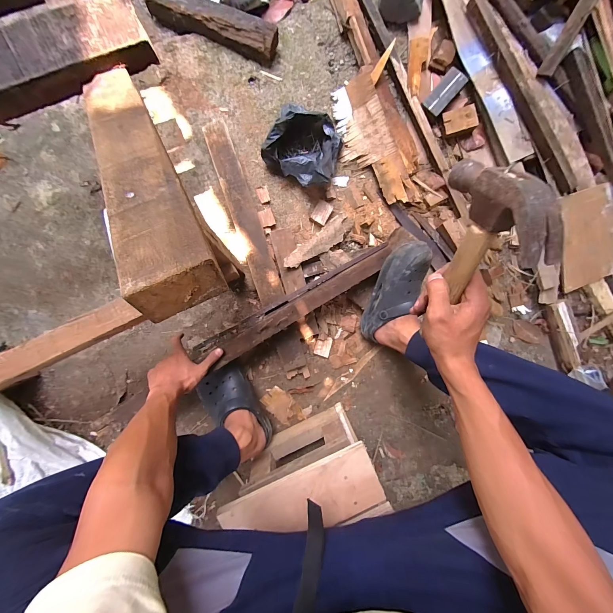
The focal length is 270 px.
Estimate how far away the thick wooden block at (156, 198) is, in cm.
25.2
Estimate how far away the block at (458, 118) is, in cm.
71.9
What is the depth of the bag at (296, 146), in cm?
63.9
